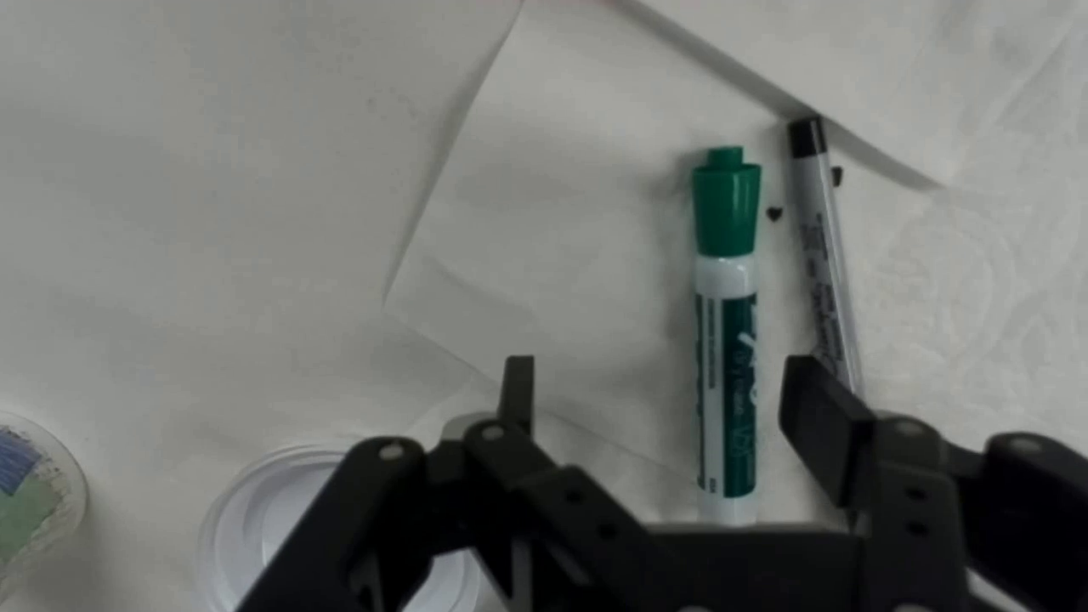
Question: What's the end-to-end length of the green cap, in cm?
Answer: ~2.9 cm

Question: So how far away from us is the green cap in this picture, in cm?
Answer: ~16.6 cm

Question: In the real world, how wide is the green cap, in cm?
Answer: ~1.7 cm

Question: Not the pixel distance, the real one: how far is the slim black marker located at column 821, row 247 from the green cap located at column 728, row 207, in cm?
Answer: ~3.2 cm

